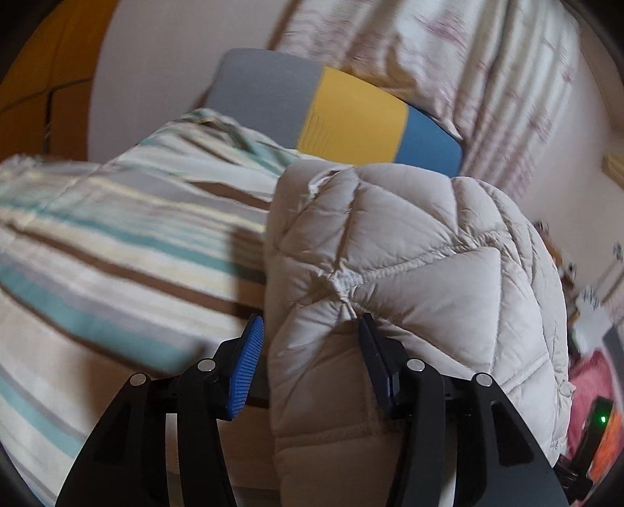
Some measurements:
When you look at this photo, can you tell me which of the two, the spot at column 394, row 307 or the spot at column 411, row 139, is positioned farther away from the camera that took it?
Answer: the spot at column 411, row 139
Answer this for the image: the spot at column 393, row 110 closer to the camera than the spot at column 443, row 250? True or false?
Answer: false
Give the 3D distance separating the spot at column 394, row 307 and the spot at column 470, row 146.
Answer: approx. 125.6 cm
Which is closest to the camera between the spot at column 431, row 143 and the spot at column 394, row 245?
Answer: the spot at column 394, row 245
